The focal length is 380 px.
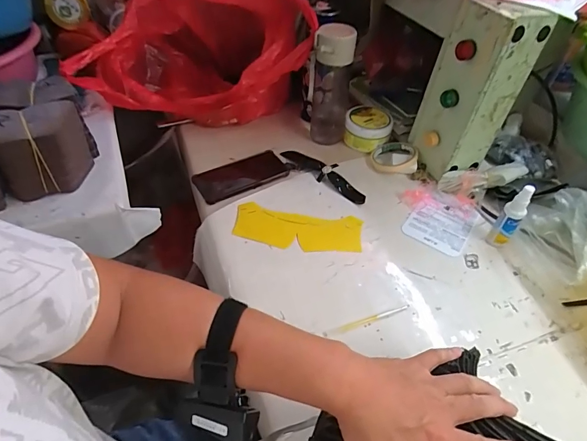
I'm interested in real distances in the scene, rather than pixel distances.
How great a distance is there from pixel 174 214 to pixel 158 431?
622 millimetres

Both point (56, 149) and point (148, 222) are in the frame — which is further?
point (148, 222)

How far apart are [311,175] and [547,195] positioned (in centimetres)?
42.4

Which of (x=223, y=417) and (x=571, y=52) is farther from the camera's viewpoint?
(x=571, y=52)

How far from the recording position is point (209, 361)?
31.7cm

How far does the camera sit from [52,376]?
1.021 ft

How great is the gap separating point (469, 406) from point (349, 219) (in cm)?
37.9

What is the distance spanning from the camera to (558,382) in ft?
1.512

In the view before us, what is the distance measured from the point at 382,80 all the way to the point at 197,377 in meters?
0.952

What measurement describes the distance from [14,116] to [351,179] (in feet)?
1.884

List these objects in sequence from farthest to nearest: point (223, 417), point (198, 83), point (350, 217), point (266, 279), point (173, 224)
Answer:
1. point (198, 83)
2. point (173, 224)
3. point (350, 217)
4. point (266, 279)
5. point (223, 417)

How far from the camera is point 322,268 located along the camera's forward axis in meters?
0.585

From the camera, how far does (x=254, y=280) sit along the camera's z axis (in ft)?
1.919

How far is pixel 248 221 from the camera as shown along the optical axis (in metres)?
0.672

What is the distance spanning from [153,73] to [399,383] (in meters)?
1.212

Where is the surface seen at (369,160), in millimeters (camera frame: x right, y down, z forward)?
(165, -129, 828)

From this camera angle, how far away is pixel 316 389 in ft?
0.985

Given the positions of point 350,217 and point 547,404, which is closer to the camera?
point 547,404

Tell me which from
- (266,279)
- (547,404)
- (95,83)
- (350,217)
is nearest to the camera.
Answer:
(547,404)

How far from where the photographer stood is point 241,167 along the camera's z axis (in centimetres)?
83.4

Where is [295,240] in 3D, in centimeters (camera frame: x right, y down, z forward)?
(0.3, 3.4, 63.1)

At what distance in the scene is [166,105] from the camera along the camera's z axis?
3.149ft

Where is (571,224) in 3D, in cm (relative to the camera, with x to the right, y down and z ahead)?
(41.2, 0.7, 55.5)
